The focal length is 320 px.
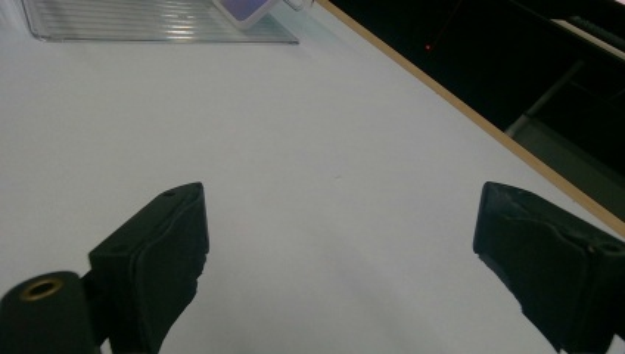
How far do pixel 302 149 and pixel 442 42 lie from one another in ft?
5.76

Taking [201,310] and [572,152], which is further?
[572,152]

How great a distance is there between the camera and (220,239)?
16.9cm

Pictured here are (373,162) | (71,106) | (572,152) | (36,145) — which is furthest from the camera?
(572,152)

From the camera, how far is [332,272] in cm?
17.9

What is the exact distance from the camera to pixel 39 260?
13.4cm

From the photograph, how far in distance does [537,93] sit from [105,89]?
1.60 metres

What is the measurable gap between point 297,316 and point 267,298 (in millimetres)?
17

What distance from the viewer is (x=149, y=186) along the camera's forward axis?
6.93 inches

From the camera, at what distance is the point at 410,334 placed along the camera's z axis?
0.17m

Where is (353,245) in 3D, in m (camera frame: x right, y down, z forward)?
(0.026, 0.042, 0.197)

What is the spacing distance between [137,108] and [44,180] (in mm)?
76

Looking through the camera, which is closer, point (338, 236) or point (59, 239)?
point (59, 239)

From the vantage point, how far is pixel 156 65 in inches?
9.99

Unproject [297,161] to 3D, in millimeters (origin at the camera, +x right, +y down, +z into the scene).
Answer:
(-10, -12, 232)

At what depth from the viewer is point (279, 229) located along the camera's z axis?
18.6 centimetres

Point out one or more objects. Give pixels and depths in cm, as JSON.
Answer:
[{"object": "tray", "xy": [148, 22], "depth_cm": 29.3}]

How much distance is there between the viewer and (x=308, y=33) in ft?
1.35
